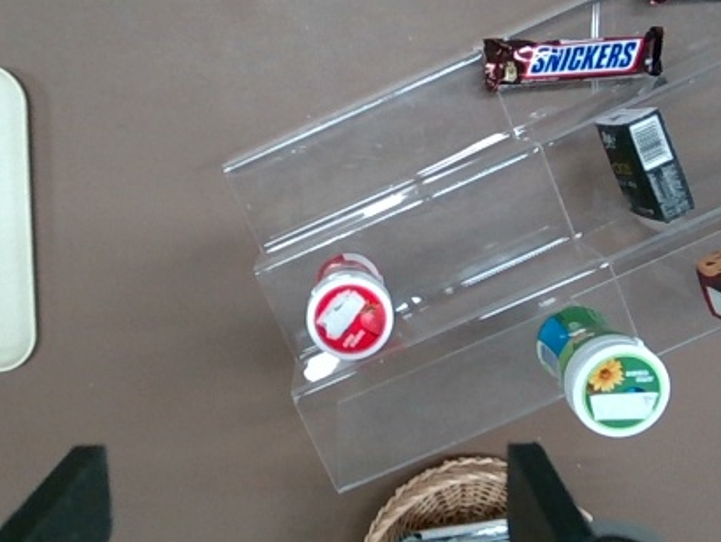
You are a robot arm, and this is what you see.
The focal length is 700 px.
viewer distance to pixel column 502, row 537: 22.7 inches.
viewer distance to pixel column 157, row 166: 22.1 inches.
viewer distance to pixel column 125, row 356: 23.5 inches.
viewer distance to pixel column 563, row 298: 19.2 inches.
